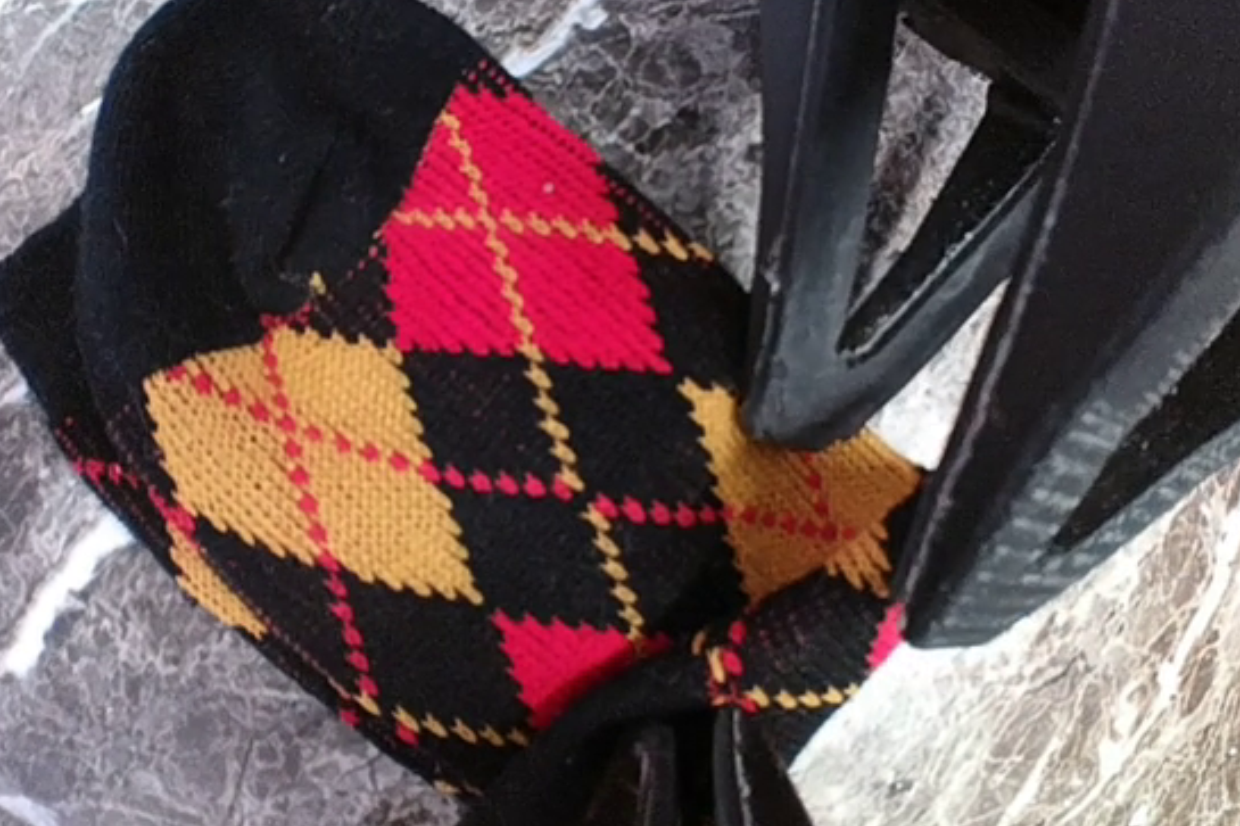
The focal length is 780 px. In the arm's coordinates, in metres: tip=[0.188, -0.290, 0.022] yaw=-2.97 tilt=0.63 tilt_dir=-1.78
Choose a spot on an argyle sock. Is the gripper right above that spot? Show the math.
Argyle sock: at (365, 342)
Going straight down, the gripper lands at: (694, 740)
Error right in the image ≈ -0.041 m
Error up in the image ≈ 0.051 m
Image right, in the arm's axes = (cos(yaw), sin(yaw)) = (cos(-2.97), sin(-2.97)) = (-0.985, -0.171)
Image up, in the arm's axes = (-sin(yaw), cos(yaw)) = (0.171, -0.985)
Move = error right × image right + error up × image up = -0.041 × (-0.985, -0.171) + 0.051 × (0.171, -0.985) = (0.049, -0.043) m
Target = tip + move = (0.188, -0.290) + (0.049, -0.043) = (0.237, -0.333) m
Length of the move = √(0.049² + (-0.043)²) = 0.065 m
Lined up (within 0.02 m)? 0.065 ≥ 0.02, so no
